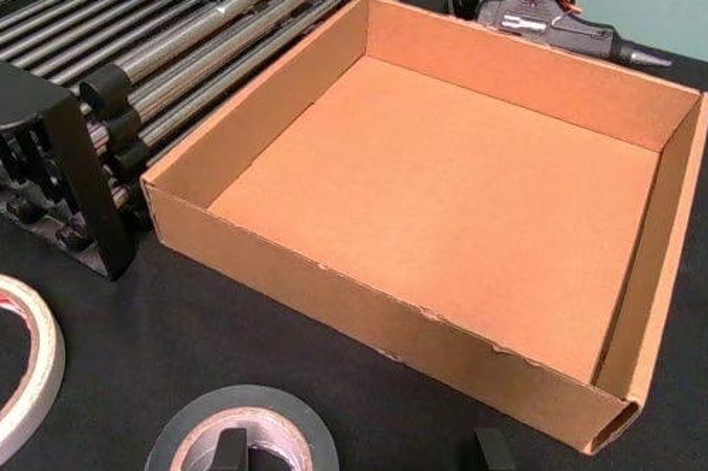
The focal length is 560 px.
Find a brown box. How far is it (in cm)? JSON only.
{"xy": [310, 270], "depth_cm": 20.8}
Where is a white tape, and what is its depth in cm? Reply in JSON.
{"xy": [41, 353], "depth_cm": 20.5}
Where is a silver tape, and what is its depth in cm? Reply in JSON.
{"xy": [310, 446], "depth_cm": 17.9}
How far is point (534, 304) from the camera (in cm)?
24.2
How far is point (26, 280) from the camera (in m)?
0.242
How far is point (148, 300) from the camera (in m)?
0.238
